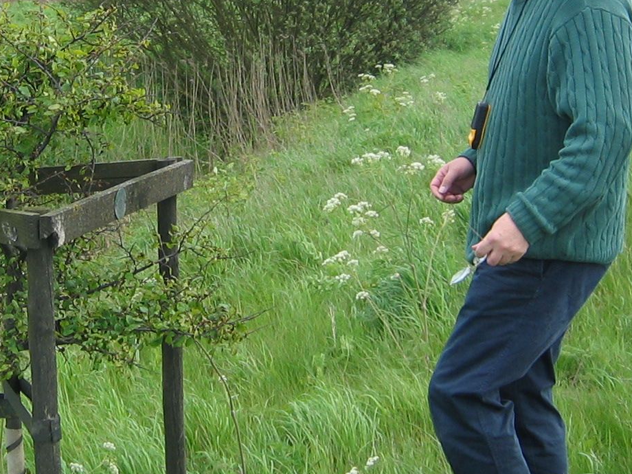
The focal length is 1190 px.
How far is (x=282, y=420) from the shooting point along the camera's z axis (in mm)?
4157

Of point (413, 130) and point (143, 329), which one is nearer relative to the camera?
point (143, 329)

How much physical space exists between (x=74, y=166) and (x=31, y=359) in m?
0.62

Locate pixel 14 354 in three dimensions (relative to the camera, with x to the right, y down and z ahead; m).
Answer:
(-0.75, 0.29, 2.92)

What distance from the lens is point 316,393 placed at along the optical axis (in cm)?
442

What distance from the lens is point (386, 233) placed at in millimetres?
6425

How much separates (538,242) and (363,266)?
9.79ft

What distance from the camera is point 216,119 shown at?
1120cm

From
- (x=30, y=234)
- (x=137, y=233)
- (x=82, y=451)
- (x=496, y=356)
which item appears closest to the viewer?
(x=30, y=234)

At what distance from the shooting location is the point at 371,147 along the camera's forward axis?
29.4ft

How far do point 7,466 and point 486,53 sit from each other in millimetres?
12890

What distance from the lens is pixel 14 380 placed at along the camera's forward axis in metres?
2.98

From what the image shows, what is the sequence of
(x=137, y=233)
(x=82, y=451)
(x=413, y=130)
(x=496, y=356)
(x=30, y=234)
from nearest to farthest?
(x=30, y=234) → (x=496, y=356) → (x=82, y=451) → (x=137, y=233) → (x=413, y=130)

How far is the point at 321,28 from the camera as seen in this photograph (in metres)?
12.9

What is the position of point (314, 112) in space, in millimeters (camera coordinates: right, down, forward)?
(-20, -1216, 11593)

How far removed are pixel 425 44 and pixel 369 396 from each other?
1082 cm

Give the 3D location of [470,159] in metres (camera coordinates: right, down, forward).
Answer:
(0.44, -0.23, 3.47)

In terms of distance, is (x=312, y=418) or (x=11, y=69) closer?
(x=11, y=69)

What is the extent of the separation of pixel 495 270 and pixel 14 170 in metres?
1.22

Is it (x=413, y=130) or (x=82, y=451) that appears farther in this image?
(x=413, y=130)

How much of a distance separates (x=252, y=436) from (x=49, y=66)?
1.71 m

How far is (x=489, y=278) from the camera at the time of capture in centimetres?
304

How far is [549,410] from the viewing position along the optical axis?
130 inches
